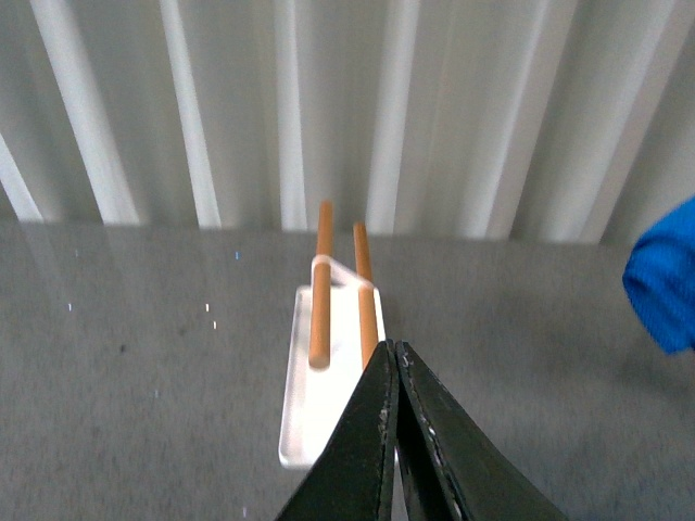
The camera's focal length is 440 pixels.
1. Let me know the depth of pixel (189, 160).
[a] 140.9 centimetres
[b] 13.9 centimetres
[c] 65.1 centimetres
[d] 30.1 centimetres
c
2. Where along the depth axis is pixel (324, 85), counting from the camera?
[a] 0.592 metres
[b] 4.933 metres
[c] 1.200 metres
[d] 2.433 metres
a
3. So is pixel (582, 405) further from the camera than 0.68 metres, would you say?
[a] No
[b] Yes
a
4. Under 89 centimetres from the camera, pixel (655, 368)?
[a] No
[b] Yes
b
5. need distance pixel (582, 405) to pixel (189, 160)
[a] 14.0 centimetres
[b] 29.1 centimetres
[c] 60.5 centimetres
c
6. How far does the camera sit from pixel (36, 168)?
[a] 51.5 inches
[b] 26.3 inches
b
